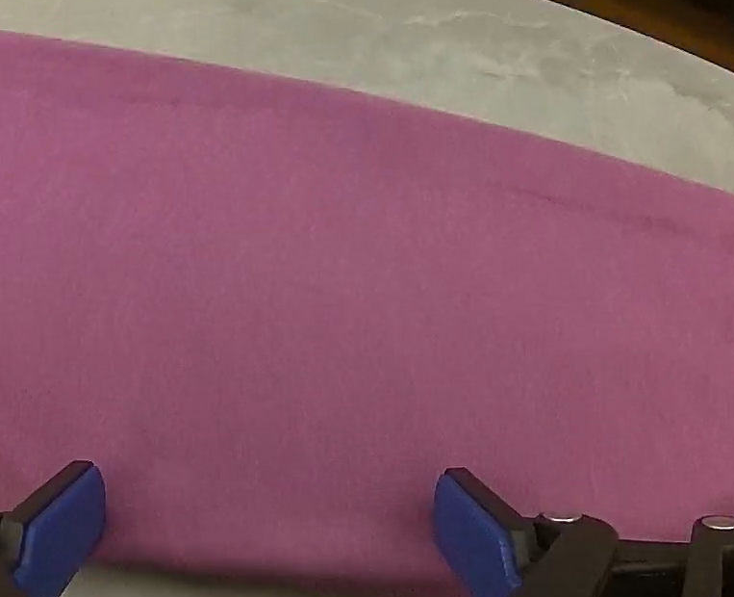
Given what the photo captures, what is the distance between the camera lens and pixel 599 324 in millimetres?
163

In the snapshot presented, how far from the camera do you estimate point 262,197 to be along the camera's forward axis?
18.4 cm

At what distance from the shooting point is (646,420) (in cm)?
14.9

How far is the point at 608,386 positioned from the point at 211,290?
9.7cm

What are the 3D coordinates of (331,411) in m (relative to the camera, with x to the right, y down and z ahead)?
(-0.008, 0.025, 0.159)

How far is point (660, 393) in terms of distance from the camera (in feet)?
0.50

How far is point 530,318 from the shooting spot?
16.6 centimetres

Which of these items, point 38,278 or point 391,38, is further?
point 391,38

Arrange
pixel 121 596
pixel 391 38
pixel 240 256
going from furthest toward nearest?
pixel 391 38 > pixel 240 256 > pixel 121 596

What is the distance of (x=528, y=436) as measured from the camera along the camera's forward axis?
14.6cm

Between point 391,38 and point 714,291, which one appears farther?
point 391,38

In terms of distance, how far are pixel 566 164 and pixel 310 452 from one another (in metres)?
0.10

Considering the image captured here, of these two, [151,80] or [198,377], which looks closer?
[198,377]

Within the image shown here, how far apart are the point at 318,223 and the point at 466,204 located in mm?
38

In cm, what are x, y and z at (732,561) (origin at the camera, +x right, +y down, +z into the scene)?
(4.8, 3.3, 7.9)

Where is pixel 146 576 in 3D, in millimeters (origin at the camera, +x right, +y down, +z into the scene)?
(-42, 55, 130)

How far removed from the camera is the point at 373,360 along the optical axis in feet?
0.55

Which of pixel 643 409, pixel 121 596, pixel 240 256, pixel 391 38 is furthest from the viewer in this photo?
pixel 391 38

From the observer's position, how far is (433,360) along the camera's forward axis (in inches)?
6.53

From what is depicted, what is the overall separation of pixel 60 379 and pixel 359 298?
7.5 centimetres

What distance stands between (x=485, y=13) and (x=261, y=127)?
0.420 ft

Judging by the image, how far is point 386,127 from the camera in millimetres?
189

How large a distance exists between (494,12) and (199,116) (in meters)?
0.14
